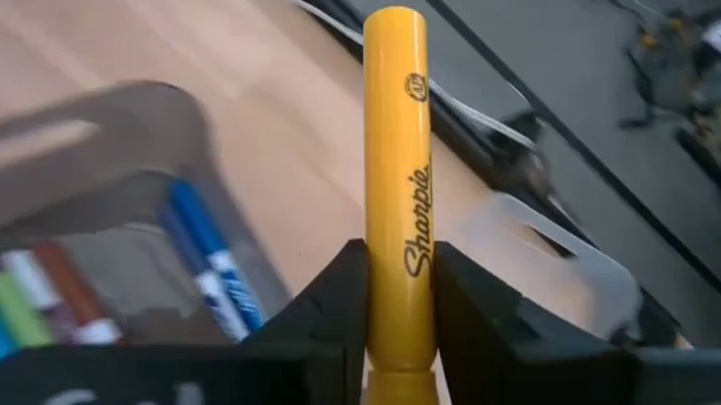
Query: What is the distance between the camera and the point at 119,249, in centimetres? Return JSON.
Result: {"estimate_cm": 22.2}
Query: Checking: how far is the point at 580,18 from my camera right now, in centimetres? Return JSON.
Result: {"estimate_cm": 207.8}
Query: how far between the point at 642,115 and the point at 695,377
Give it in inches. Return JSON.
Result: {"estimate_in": 98.2}
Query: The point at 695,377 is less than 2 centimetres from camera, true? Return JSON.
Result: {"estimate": false}
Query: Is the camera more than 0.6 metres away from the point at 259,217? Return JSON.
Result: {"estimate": false}
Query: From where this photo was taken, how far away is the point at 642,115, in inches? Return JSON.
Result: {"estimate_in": 81.3}
